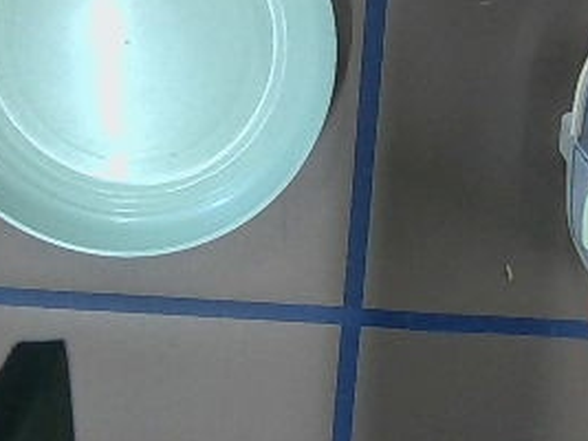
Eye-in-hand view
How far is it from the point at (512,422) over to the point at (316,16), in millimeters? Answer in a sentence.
From the point at (512,422) to the point at (316,16) it is 231mm.
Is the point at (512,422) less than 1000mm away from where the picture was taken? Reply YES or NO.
YES
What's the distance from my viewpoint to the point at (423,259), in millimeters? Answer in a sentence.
Along the camera's viewing axis, the point at (423,259) is 513mm out.
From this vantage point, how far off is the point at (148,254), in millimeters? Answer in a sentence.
The depth of the point at (148,254) is 500mm.
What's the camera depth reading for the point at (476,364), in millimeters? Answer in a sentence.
Judging by eye, the point at (476,364) is 528mm from the camera.
